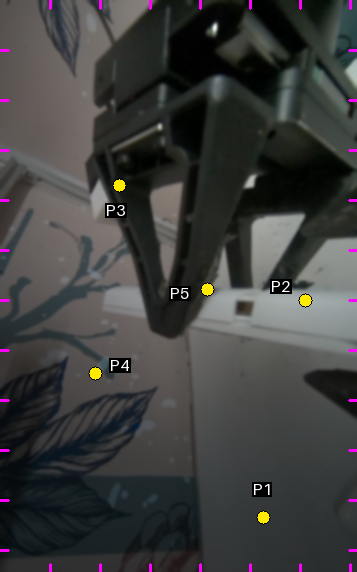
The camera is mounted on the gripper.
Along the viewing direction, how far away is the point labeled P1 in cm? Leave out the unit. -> 27.9
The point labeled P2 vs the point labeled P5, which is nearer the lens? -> point labeled P2
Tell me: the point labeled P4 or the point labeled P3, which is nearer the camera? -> point labeled P3
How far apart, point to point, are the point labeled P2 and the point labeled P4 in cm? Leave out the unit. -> 43.0
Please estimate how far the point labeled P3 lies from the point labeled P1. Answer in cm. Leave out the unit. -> 35.9
